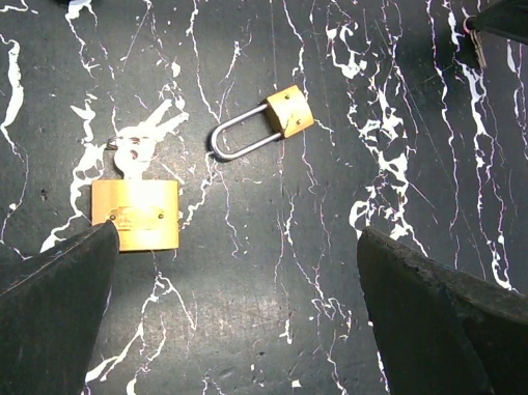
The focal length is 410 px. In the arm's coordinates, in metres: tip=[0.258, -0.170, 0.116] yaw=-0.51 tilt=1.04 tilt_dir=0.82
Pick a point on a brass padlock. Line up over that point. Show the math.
Brass padlock: pixel (141, 205)
Going straight down, the gripper lands at: (178, 232)
Offset right in the picture ≈ -0.022 m
Offset up in the picture ≈ 0.014 m
Picture right, in the arm's axes = (cos(yaw), sin(yaw)) = (cos(-0.51), sin(-0.51)) = (0.873, -0.488)
Picture up, in the arm's axes = (-sin(yaw), cos(yaw)) = (0.488, 0.873)
Move = offset right · picture right + offset up · picture up = -0.022 · (0.873, -0.488) + 0.014 · (0.488, 0.873) = (-0.012, 0.023) m
Goal = tip + move = (0.258, -0.170) + (-0.012, 0.023) = (0.246, -0.147) m
Length of the move = √((-0.012)² + 0.023²) = 0.026 m
Already lined up (within 0.02 m)? 0.026 ≥ 0.02, so no
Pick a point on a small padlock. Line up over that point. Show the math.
Small padlock: pixel (286, 109)
Going straight down, the gripper lands at: (178, 232)
Offset right in the picture ≈ 0.070 m
Offset up in the picture ≈ 0.079 m
Picture right, in the arm's axes = (cos(yaw), sin(yaw)) = (cos(-0.51), sin(-0.51)) = (0.873, -0.488)
Picture up, in the arm's axes = (-sin(yaw), cos(yaw)) = (0.488, 0.873)
Move = offset right · picture right + offset up · picture up = 0.070 · (0.873, -0.488) + 0.079 · (0.488, 0.873) = (0.100, 0.035) m
Goal = tip + move = (0.258, -0.170) + (0.100, 0.035) = (0.358, -0.135) m
Length of the move = √(0.100² + 0.035²) = 0.106 m
Already lined up (within 0.02 m)? 0.106 ≥ 0.02, so no
